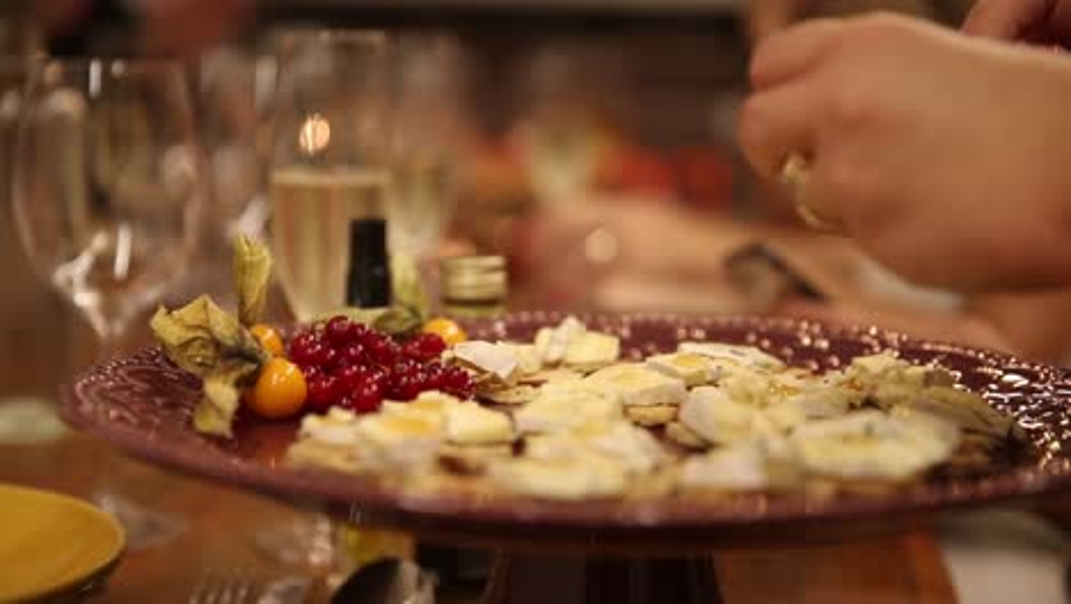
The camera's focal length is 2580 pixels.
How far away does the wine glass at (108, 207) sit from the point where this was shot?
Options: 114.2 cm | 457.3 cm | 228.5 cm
114.2 cm
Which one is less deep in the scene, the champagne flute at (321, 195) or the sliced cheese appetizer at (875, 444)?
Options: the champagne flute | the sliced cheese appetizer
the sliced cheese appetizer
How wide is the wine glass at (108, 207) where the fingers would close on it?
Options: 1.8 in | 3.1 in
3.1 in
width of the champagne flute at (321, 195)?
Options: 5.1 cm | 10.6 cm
5.1 cm
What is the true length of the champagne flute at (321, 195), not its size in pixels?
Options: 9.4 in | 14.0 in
9.4 in
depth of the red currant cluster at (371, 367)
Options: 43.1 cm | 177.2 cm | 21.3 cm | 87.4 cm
87.4 cm
